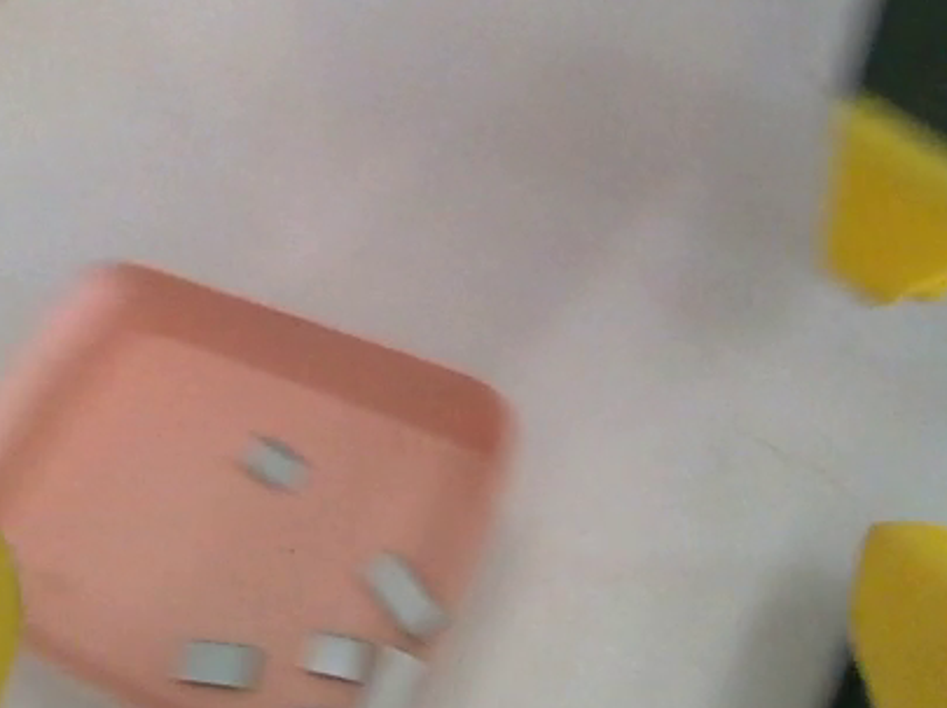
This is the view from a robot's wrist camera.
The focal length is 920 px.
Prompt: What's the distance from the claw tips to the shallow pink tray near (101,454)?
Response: About 29.0 cm.

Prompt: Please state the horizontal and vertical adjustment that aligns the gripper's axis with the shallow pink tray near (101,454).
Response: 12.4 cm left, then 15.8 cm down.

